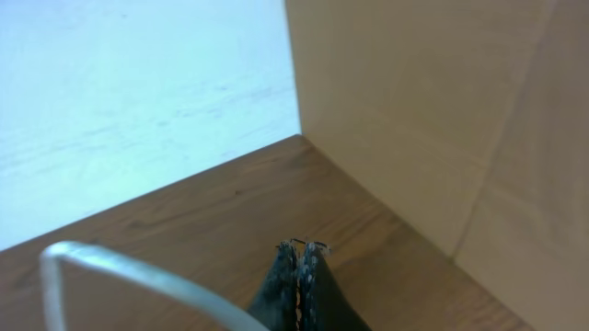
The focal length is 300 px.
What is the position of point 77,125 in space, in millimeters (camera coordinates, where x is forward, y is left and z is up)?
(465, 336, 60)

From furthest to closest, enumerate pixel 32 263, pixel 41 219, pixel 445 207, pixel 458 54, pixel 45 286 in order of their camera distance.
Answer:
pixel 41 219
pixel 32 263
pixel 45 286
pixel 445 207
pixel 458 54

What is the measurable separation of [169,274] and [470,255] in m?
0.42

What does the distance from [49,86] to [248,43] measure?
0.31 meters

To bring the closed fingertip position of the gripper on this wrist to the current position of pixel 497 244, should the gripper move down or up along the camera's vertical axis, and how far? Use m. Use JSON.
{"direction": "down", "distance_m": 0.058}

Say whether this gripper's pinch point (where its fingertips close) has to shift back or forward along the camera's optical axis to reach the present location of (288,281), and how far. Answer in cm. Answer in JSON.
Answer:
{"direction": "back", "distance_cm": 2.0}

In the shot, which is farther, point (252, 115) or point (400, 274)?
point (252, 115)

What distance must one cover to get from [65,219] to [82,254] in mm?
93

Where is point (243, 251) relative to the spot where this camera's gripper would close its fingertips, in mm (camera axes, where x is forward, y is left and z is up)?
(367, 74, -101)

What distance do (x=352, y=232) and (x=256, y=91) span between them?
1.074ft

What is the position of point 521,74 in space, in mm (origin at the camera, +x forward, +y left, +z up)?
(253, -197, 76)

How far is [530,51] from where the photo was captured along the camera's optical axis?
24.1cm

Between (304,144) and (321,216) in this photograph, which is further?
(304,144)

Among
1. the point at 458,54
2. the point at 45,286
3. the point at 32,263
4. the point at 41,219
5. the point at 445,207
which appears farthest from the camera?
the point at 41,219

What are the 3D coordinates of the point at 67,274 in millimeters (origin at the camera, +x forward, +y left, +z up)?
(454, 344, -170)

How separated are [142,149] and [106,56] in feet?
0.54

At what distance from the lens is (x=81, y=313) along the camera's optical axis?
40.3 cm

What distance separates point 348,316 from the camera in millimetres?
61

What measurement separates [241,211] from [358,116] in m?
0.26

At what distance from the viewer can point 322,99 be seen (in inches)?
21.89

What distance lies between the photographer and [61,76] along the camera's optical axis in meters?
0.42

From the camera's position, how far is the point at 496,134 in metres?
0.29

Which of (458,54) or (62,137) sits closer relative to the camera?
(458,54)

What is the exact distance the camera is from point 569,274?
0.28 meters

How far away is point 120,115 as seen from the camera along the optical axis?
490 mm

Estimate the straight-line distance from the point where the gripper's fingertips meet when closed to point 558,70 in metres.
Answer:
0.27

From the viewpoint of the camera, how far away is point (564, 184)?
0.26 metres
